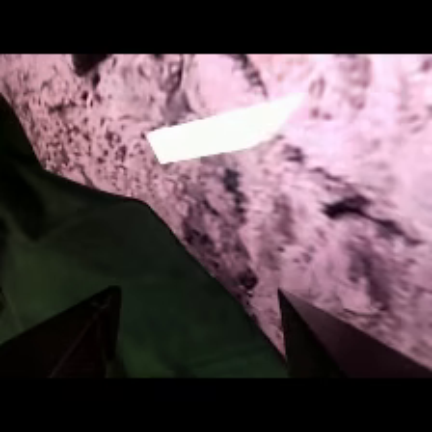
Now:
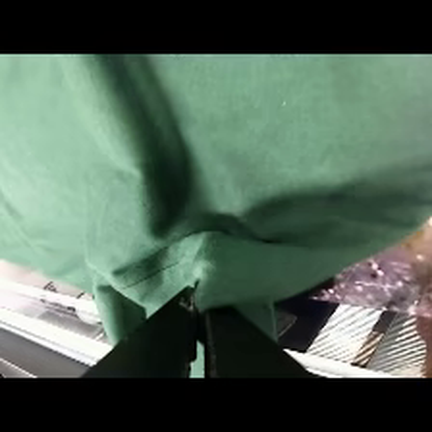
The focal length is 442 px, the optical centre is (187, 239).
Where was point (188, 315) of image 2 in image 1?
on the gripper
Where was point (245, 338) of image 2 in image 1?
on the gripper
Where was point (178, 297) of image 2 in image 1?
on the gripper
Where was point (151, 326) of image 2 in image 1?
on the gripper
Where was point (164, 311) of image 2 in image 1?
on the gripper
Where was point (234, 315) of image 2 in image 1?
on the gripper
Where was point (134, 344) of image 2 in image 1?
on the gripper
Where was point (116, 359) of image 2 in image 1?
on the gripper
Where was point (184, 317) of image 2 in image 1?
on the gripper
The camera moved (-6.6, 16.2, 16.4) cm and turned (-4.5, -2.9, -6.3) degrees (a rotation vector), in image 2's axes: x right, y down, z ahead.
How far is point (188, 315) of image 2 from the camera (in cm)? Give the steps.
Same point in image 1: it moves with the camera, so can't triangulate
Depth by eye ≈ 13.7 cm
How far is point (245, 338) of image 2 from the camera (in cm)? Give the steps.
Same point in image 1: it moves with the camera, so can't triangulate
Depth by eye ≈ 11.9 cm
